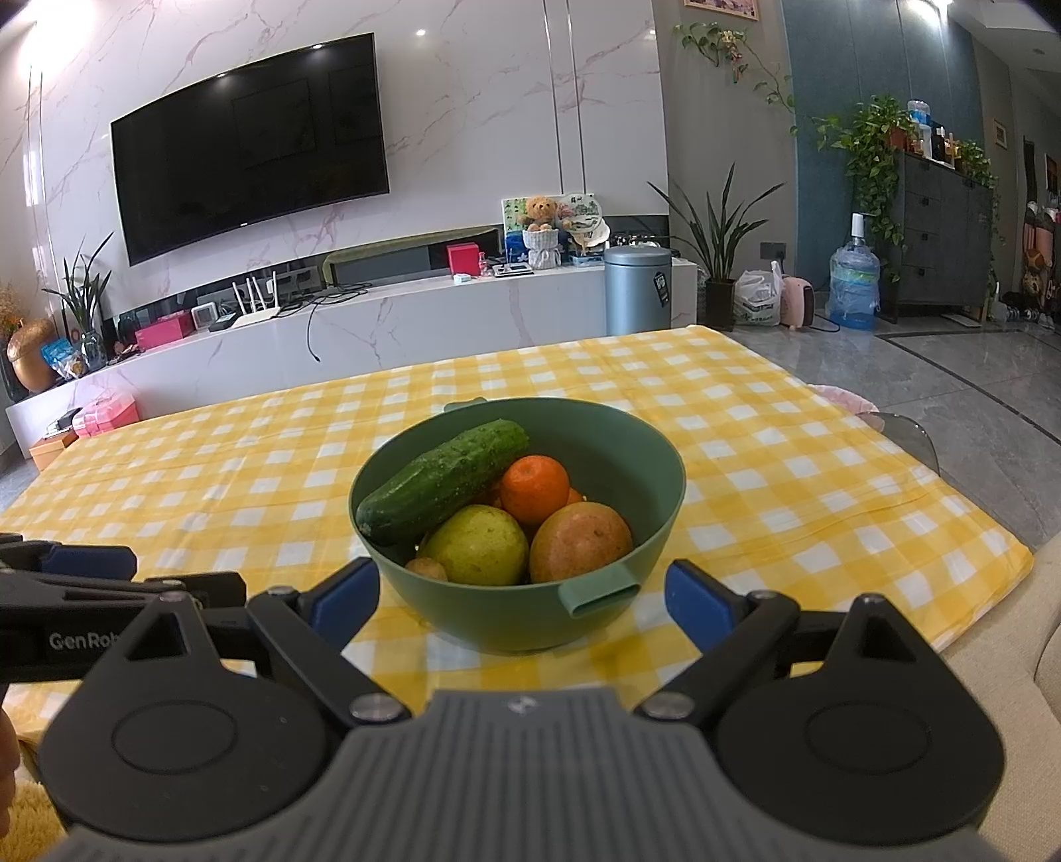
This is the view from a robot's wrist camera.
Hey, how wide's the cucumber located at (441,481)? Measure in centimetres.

3.8

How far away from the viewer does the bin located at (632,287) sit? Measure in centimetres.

164.4

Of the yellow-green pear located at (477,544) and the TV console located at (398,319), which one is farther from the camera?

TV console

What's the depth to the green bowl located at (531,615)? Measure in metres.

0.216

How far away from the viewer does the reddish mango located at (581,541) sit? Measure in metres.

0.262

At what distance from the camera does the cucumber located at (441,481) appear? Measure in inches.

10.7

